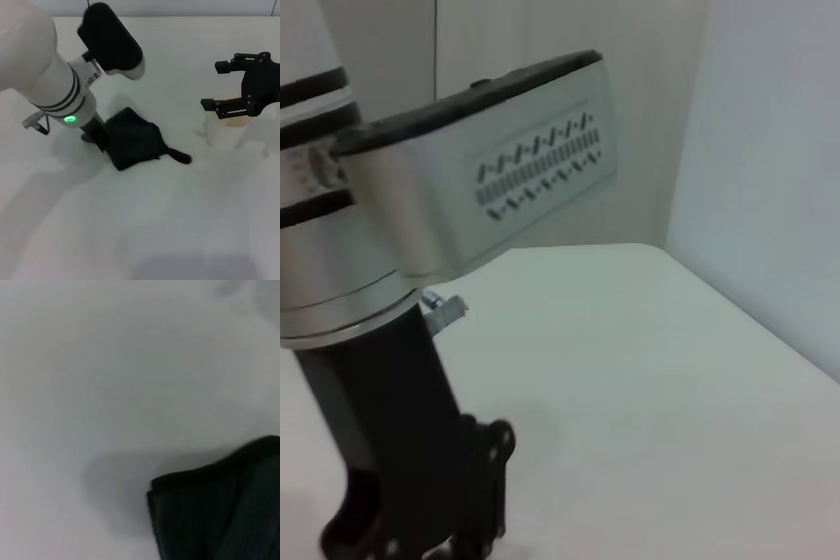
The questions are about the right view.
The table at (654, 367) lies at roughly 23.4in from the camera.
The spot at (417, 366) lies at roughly 10.9in from the camera.
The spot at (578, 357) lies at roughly 23.4in from the camera.
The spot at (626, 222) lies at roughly 45.6in from the camera.
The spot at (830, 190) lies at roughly 24.2in from the camera.
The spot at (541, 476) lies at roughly 18.1in from the camera.
